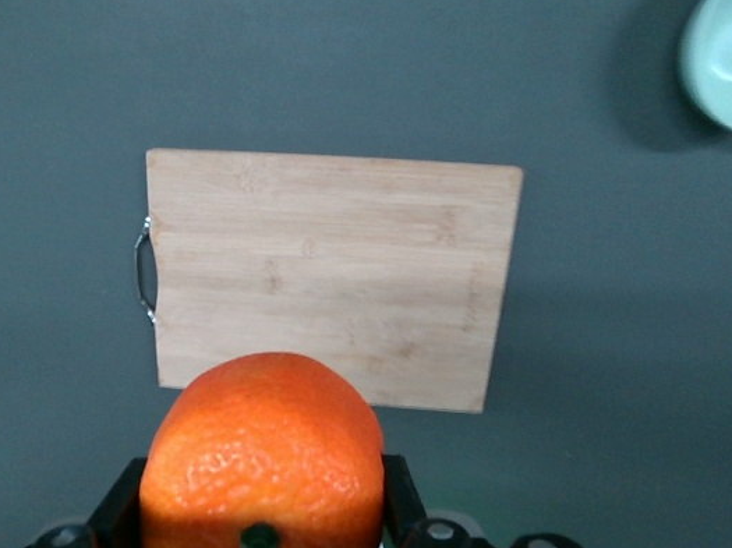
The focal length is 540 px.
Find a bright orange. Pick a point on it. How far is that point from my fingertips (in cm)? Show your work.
Where the fingertips would meet: pixel (268, 503), depth ≈ 16.4 cm
Bright orange: pixel (268, 445), depth ≈ 12.4 cm
Ahead = object depth - fingertip depth = 12.4 - 16.4 = -4.0 cm
Right of the fingertips ≈ 0.2 cm
Down from the fingertips ≈ -2.9 cm
Distance = √(ahead² + right² + down²) = √((-4.0)² + 0.2² + (-2.9)²) = 4.9 cm
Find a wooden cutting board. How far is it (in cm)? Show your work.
Location: (364, 265)
Opposite edges: (157, 268), (503, 290)
Apparent span = √((503 - 157)² + (290 - 268)²) = 347 px
Real span ≈ 32.5 cm
Distance = focal length · real span / apparent span = 540 · 32.5 / 347 = 50.6 cm
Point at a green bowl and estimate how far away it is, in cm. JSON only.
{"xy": [711, 49], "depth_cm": 42.2}
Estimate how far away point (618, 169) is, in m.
0.462
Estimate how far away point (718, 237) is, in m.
0.473
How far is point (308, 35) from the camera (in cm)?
45.1
